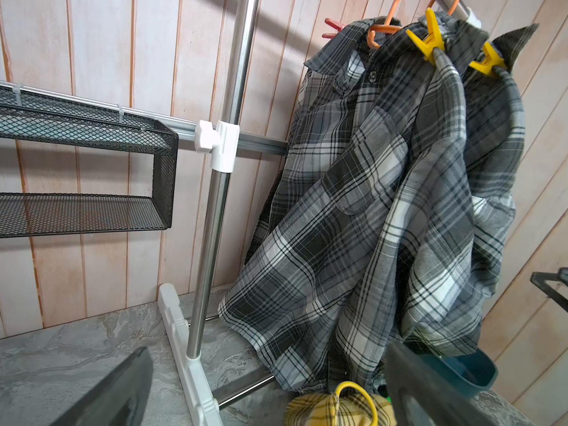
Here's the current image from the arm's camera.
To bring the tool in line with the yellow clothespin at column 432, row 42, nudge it right.
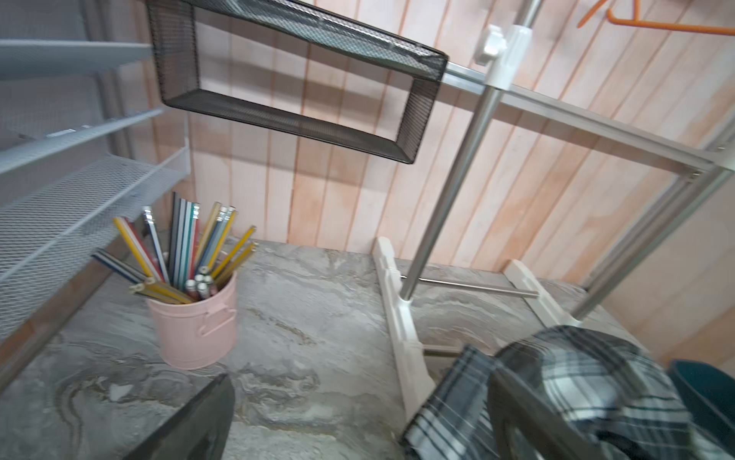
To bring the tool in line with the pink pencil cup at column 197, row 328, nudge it left.
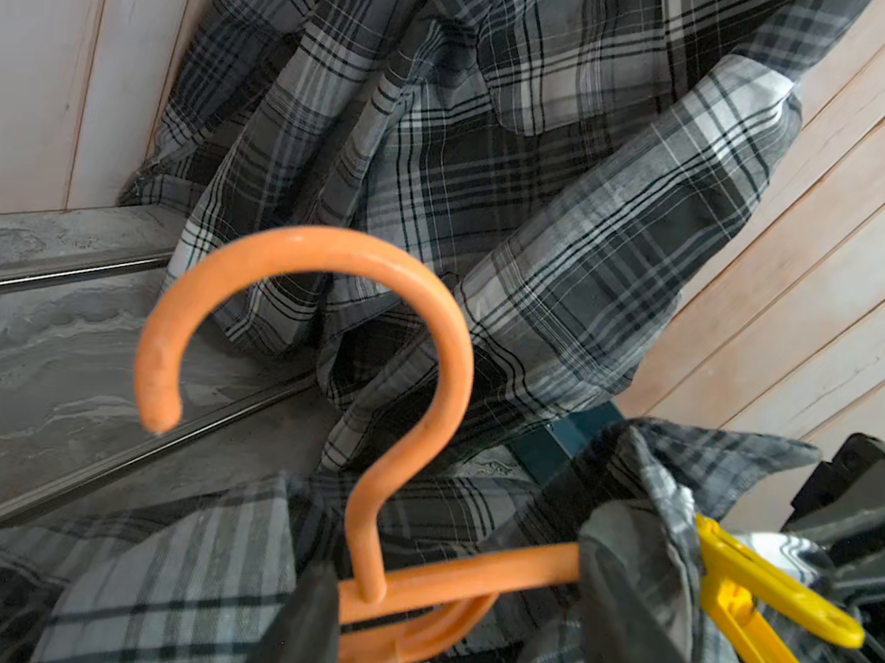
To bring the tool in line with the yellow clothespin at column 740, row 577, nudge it right.
